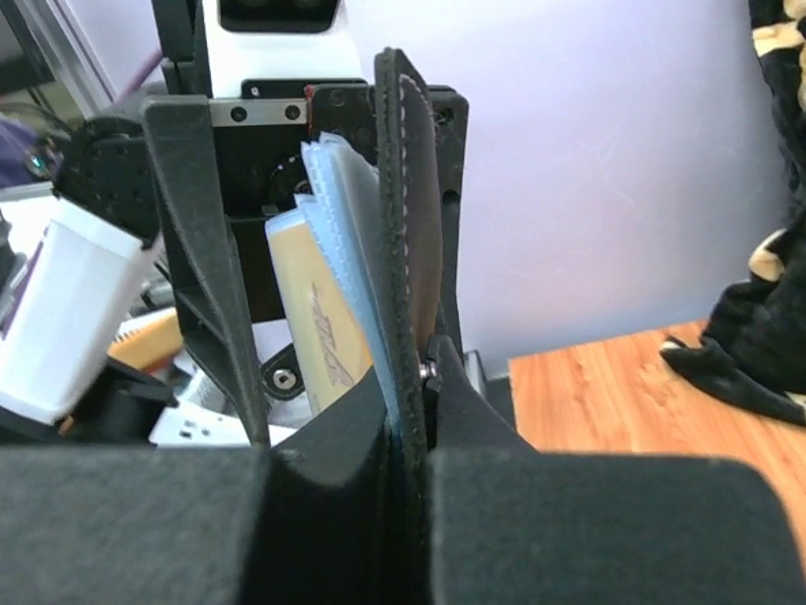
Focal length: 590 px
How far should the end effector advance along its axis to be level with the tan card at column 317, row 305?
2.4 cm.
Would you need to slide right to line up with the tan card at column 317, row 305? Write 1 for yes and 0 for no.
0
